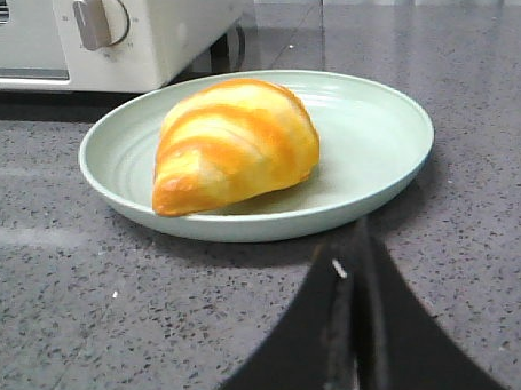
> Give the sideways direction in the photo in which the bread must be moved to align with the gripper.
right
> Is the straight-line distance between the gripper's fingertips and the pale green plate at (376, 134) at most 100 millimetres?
no
